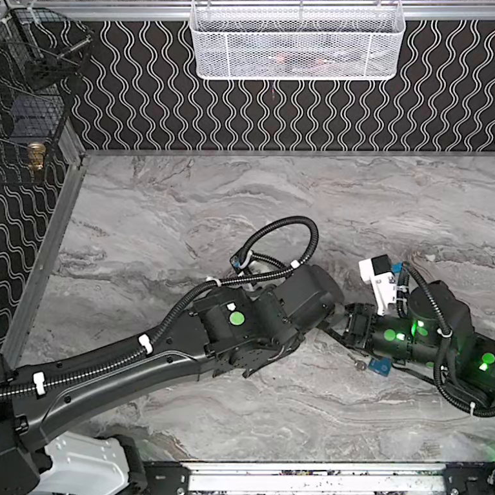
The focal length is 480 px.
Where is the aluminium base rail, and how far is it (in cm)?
(217, 494), 76.8 cm
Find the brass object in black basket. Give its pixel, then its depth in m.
(36, 148), 0.828 m
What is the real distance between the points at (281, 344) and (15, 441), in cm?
27.2
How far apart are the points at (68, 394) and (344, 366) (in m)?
0.567
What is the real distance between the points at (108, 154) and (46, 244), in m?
0.275
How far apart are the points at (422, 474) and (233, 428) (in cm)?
32.0
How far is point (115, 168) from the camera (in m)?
1.201
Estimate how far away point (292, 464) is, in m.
0.794
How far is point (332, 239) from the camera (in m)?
1.060
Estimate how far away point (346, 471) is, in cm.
78.6
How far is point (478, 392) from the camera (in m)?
0.573
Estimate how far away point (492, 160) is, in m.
1.207
